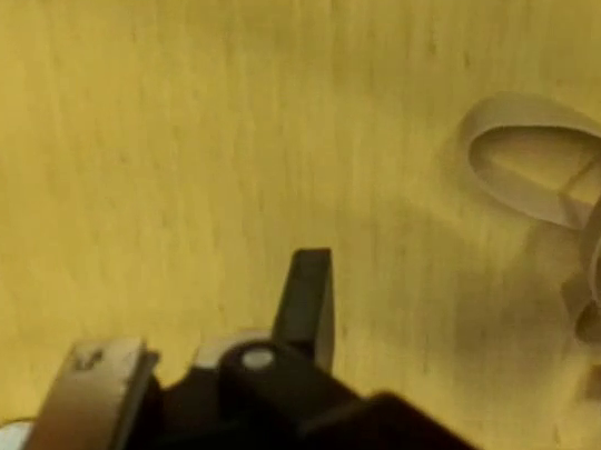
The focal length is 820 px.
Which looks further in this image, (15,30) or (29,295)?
(29,295)

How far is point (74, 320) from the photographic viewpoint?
0.253 metres

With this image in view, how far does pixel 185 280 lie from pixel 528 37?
11.7 cm

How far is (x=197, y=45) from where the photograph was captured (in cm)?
20.4

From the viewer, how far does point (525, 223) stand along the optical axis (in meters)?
0.214

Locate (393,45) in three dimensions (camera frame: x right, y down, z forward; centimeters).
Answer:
(2.3, -4.4, 19.6)

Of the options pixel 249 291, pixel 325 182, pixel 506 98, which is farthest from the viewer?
pixel 249 291

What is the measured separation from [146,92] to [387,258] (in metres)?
0.077

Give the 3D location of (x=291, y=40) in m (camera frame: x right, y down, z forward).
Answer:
(-0.002, -0.045, 0.200)

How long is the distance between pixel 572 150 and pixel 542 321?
0.178 feet

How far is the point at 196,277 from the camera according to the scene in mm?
239

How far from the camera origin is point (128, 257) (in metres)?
0.239

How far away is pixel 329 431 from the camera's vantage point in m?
0.096

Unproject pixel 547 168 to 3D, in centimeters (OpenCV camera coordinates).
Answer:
(6.4, -1.5, 20.5)

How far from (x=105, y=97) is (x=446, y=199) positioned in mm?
92

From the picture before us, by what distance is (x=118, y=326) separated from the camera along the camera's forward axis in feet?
0.827

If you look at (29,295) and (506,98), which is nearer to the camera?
(506,98)

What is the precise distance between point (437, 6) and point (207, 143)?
7.0cm

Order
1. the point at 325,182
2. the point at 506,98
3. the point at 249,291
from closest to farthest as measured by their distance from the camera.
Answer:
the point at 506,98, the point at 325,182, the point at 249,291

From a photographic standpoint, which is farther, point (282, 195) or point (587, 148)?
point (282, 195)

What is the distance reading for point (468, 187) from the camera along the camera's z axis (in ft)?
0.694

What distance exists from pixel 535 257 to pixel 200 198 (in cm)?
9.3

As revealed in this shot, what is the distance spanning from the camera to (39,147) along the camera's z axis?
22.6cm
